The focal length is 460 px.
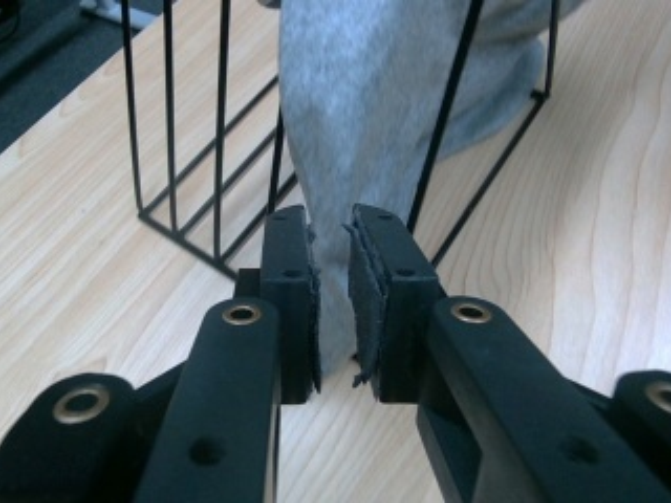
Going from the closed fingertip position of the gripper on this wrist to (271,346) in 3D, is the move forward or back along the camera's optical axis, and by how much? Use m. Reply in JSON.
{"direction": "back", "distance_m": 0.046}

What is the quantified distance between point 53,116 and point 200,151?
0.134 metres

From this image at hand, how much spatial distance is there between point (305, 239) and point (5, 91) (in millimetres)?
1734

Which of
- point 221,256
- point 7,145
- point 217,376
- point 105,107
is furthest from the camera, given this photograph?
point 7,145

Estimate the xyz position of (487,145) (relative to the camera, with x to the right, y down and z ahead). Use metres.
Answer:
(0.085, -0.059, 0.263)

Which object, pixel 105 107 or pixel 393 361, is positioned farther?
pixel 105 107

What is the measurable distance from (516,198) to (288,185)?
12.3 cm

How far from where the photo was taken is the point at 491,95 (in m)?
0.263

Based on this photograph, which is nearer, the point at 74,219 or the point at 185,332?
the point at 185,332

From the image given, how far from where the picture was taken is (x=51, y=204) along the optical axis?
0.274 meters

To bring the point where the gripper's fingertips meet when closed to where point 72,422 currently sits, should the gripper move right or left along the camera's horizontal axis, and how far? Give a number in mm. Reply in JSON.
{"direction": "left", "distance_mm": 32}

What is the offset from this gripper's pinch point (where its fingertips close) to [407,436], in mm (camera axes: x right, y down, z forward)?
(30, 75, 78)

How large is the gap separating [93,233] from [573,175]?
27.0cm

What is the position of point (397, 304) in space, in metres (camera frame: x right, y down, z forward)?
(0.011, 0.010, 0.082)

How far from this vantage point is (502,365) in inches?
2.51

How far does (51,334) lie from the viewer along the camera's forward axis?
228mm

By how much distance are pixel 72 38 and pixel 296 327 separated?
1816 mm

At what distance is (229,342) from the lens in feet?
0.219

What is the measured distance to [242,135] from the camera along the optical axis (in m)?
0.287

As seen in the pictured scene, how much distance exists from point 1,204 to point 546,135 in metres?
0.338

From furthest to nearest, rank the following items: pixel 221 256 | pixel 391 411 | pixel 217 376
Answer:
pixel 221 256 → pixel 391 411 → pixel 217 376

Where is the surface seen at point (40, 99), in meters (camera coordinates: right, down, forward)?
(-0.917, -0.474, 1.334)

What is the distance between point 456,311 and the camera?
0.250 feet

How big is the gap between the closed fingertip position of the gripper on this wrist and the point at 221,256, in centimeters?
14.1

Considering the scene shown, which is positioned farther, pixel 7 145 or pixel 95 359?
pixel 7 145

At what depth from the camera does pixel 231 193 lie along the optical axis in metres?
0.263

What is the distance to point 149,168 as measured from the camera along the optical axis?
0.925 ft
